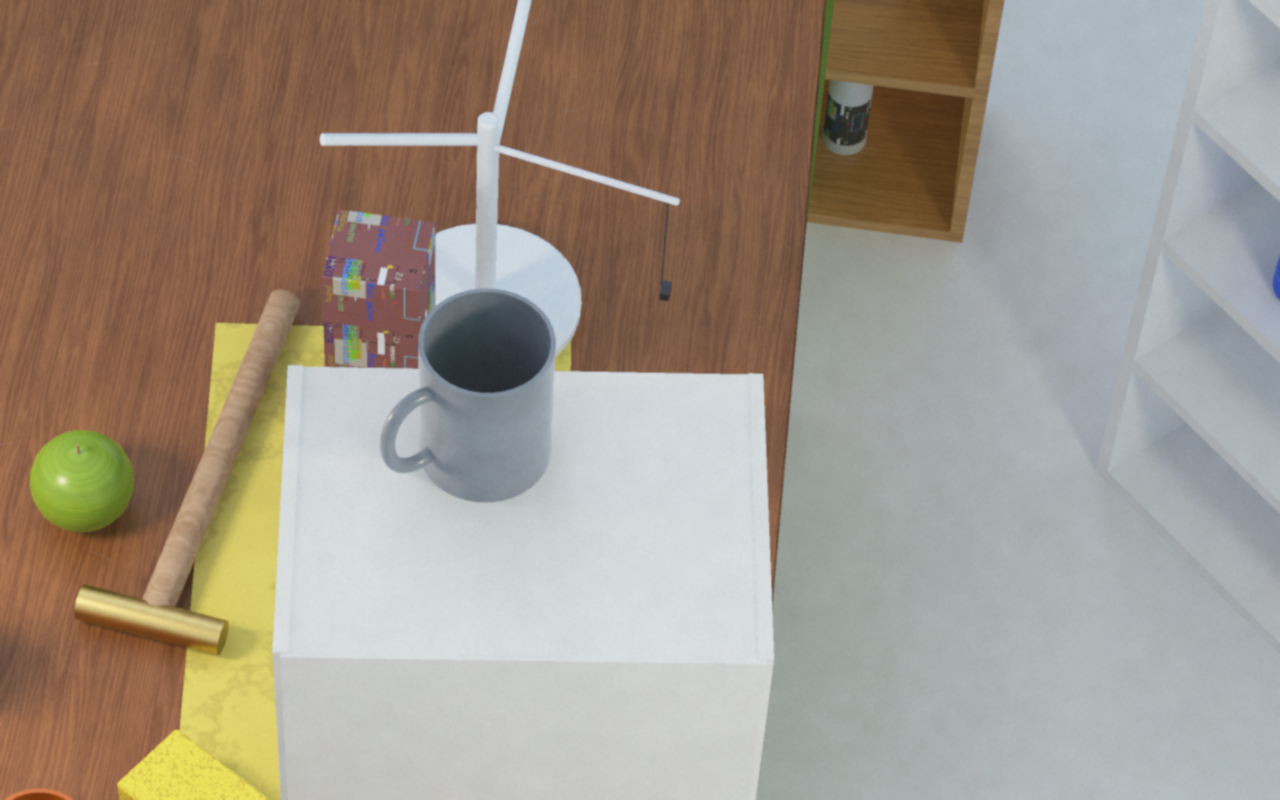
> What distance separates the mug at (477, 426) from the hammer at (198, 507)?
Roughly 0.57 m.
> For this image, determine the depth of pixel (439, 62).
Depth: 3.23 m.
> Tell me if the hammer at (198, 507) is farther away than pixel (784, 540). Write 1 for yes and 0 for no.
0
